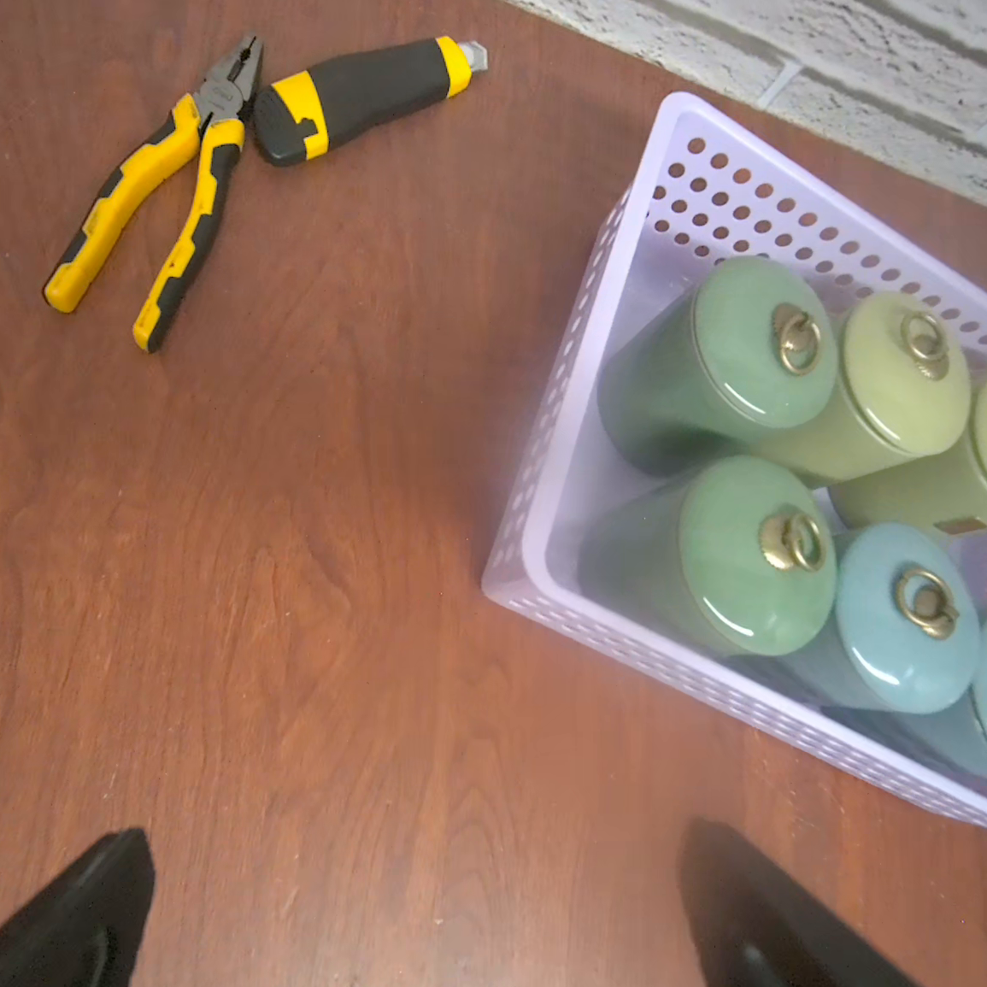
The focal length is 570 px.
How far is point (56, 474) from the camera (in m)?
0.26
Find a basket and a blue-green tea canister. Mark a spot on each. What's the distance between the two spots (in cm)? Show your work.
Basket: at (715, 201), depth ≈ 32.7 cm
Blue-green tea canister: at (891, 657), depth ≈ 24.2 cm
Difference in the image plane ≈ 22.6 cm
Depth difference = 32.7 - 24.2 = 8.5 cm
Distance = sqrt(difference in the image plane^2 + depth difference^2) = sqrt(22.6^2 + 8.5^2) = 24.1 cm
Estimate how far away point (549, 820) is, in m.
0.29
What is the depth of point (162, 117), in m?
0.31
